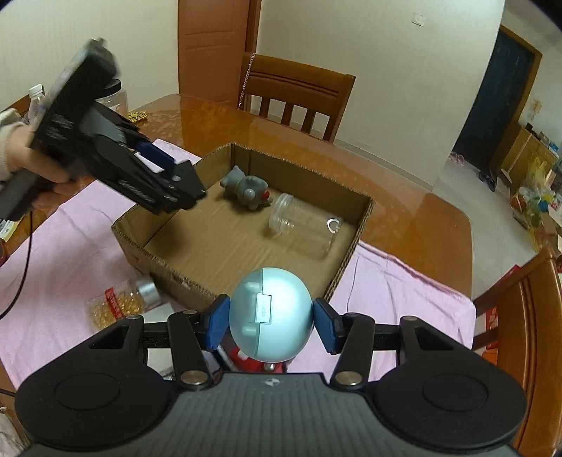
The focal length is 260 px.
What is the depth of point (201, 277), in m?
0.309
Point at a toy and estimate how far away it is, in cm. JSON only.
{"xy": [250, 189], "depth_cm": 35.8}
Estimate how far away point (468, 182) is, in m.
2.165
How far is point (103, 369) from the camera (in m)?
0.052
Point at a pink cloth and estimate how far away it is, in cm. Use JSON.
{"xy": [377, 286], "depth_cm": 34.2}
